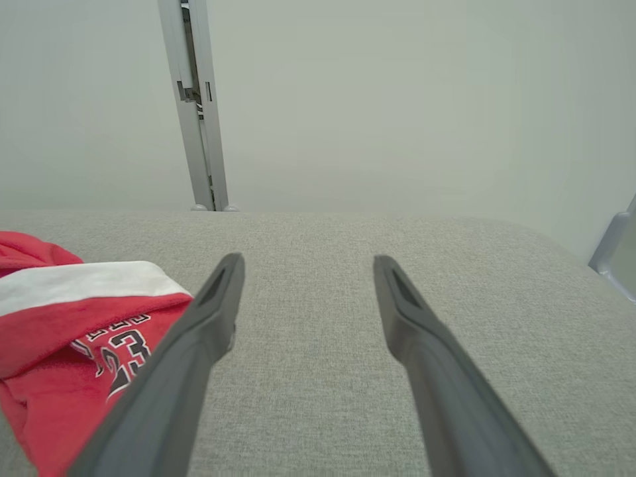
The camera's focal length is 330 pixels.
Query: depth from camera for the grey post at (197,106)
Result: 644 mm
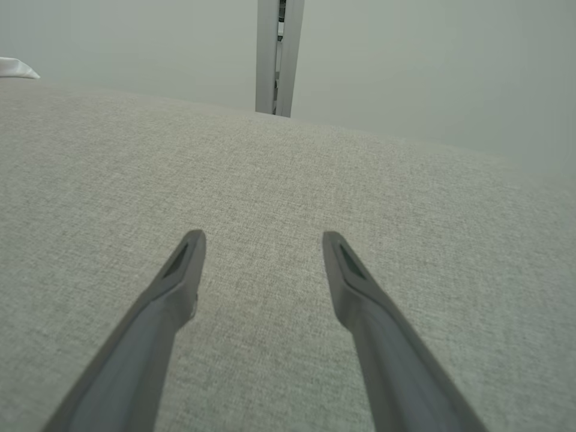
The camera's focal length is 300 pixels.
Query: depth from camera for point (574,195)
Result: 247 mm
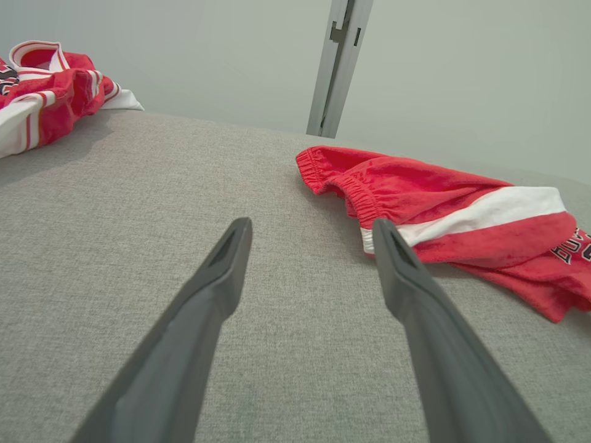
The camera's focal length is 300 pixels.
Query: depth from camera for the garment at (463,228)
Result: 225 mm
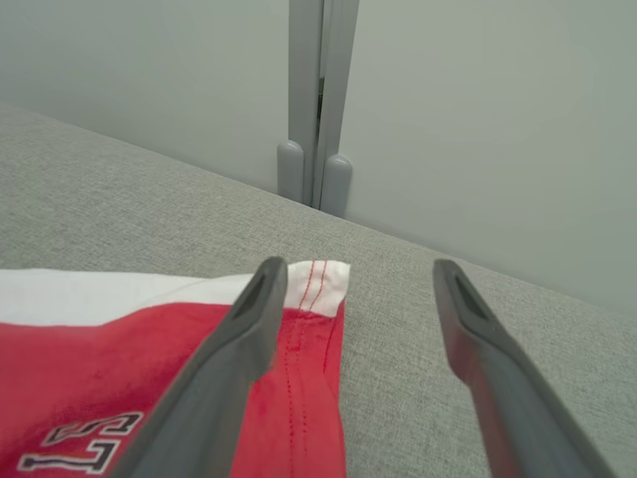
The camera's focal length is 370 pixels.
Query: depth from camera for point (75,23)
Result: 546 mm
